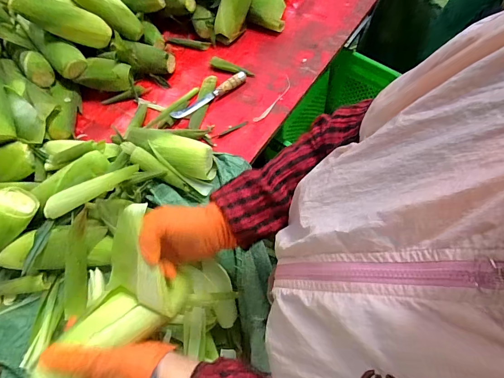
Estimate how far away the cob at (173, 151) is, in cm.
67.8
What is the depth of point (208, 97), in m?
0.759
